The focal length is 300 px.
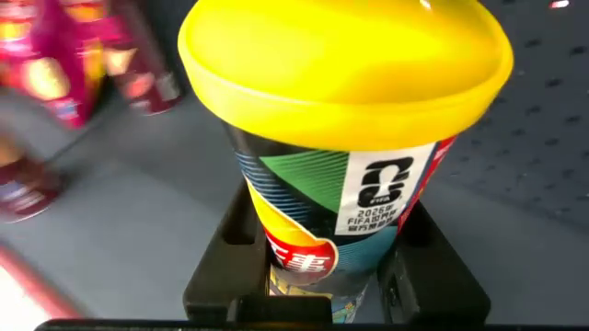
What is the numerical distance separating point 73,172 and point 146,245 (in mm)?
161

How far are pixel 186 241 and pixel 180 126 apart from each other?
0.591 ft

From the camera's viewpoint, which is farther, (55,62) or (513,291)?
(55,62)

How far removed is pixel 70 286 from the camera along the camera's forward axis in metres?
0.282

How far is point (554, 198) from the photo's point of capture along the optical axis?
11.31 inches

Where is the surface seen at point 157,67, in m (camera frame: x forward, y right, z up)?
(0.392, -0.179, 0.130)

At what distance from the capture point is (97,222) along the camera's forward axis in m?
0.325

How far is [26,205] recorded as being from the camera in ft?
1.050

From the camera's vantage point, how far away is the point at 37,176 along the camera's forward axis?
32.3 centimetres

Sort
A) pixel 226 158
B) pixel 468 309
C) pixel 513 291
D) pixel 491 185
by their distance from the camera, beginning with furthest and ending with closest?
pixel 226 158
pixel 491 185
pixel 513 291
pixel 468 309

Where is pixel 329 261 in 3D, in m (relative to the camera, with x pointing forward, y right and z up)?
(0.076, 0.009, -0.024)

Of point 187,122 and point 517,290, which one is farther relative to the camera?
point 187,122

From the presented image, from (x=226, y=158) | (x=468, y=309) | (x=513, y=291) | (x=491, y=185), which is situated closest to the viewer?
(x=468, y=309)

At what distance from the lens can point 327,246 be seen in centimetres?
7.1

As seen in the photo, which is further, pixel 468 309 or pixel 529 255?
pixel 529 255

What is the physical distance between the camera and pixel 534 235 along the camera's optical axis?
0.963ft

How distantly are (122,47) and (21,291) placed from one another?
10.62 inches

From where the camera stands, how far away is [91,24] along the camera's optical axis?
1.049 ft

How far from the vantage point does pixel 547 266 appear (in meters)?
0.274

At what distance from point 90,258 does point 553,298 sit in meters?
0.422

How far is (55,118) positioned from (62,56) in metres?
0.095

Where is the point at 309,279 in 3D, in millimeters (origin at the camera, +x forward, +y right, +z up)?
(86, 4, -32)
